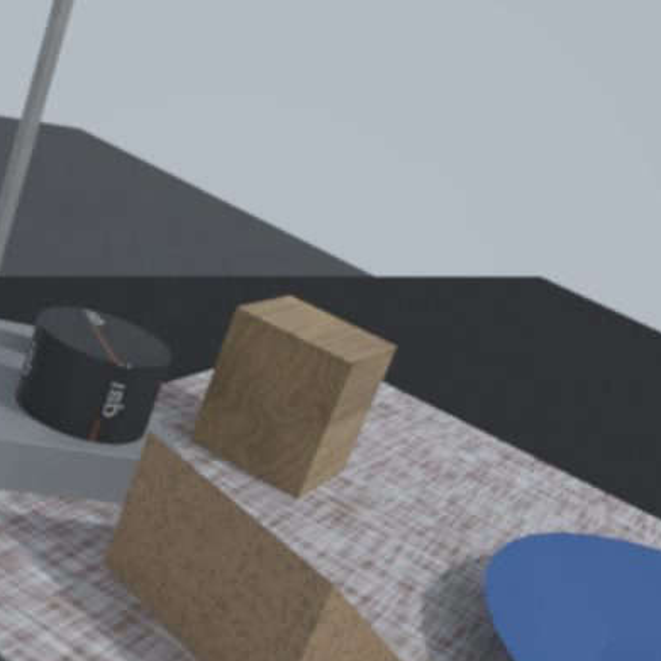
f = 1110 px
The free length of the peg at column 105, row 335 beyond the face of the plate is 2.9 centimetres.
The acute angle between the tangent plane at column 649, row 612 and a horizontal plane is 20 degrees.
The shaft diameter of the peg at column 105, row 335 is 4.6 centimetres.
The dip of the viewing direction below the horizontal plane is 14 degrees.
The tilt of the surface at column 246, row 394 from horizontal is 90 degrees.
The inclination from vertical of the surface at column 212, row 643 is 0 degrees.
